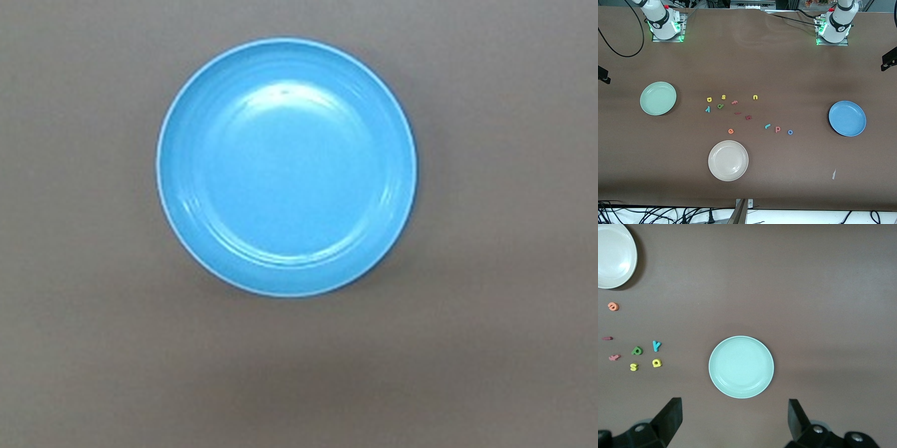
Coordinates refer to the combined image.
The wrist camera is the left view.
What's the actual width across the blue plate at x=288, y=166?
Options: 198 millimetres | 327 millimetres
198 millimetres

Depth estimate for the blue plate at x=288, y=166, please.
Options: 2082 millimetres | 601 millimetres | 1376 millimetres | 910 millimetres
601 millimetres

